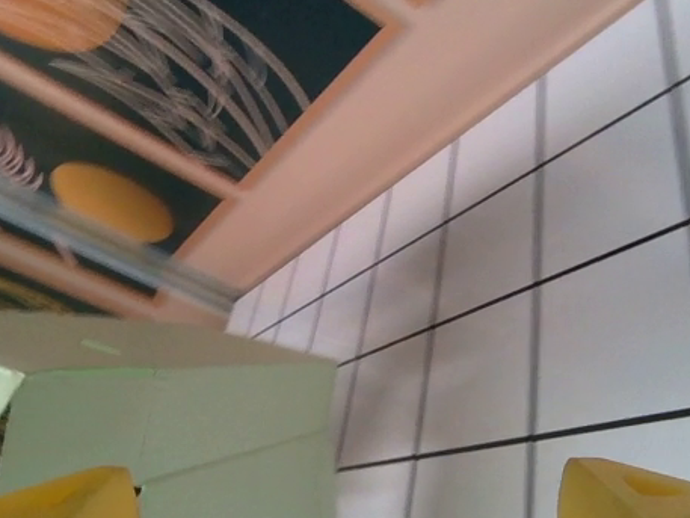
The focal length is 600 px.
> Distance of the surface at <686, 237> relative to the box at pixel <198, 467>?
About 25.9 cm.
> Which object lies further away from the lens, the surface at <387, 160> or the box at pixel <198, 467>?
The surface at <387, 160>.
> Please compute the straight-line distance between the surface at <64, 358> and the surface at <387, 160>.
About 51.8 cm.
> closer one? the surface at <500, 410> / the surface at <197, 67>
The surface at <500, 410>.
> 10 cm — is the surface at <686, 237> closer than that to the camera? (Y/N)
N.
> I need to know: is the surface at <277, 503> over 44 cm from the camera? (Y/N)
N.
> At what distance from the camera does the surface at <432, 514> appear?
About 36.4 cm.
